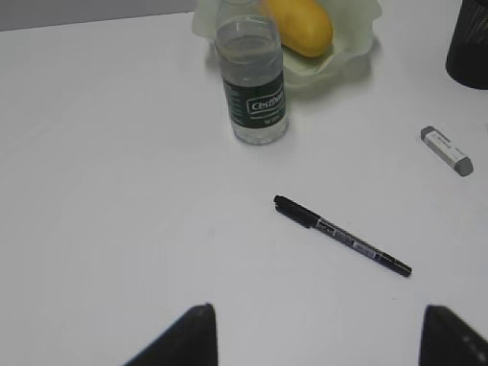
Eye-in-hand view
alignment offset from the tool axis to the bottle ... left by 5 cm, up by 6 cm
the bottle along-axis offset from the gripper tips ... 32 cm
